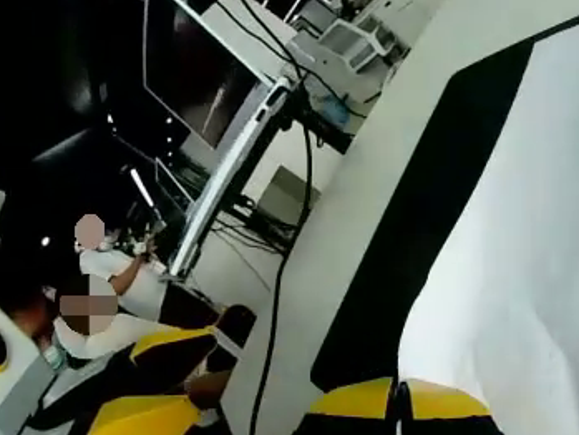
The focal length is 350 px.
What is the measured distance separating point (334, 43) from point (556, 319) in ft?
10.771

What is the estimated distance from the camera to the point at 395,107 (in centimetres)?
41.6

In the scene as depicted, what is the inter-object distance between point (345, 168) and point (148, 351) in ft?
1.129

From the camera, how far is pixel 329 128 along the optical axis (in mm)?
600

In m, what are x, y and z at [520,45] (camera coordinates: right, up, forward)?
(0.187, 0.156, 0.228)

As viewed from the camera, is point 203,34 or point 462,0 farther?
point 462,0

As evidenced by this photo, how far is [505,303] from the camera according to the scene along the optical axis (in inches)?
4.89

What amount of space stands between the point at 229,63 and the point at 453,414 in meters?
0.426

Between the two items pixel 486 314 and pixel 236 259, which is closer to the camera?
pixel 486 314

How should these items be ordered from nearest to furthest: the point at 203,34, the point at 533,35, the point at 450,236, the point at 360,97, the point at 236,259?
the point at 450,236 < the point at 533,35 < the point at 203,34 < the point at 236,259 < the point at 360,97

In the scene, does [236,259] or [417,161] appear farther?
[236,259]

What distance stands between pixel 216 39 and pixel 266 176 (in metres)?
1.567

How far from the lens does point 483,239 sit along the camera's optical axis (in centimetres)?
15.5

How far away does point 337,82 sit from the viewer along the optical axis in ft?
10.947

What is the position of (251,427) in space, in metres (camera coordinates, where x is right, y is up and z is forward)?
(-0.045, -0.181, 0.271)

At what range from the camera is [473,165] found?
19.9 centimetres

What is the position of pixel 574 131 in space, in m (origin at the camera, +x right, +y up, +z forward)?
(0.140, 0.047, 0.129)

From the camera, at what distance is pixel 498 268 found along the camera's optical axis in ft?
0.451

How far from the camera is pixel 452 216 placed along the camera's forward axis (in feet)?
0.629

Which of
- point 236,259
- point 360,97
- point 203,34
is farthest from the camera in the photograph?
point 360,97

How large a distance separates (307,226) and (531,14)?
35.8 centimetres

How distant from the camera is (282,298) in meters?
0.378

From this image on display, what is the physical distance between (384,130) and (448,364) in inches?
12.81
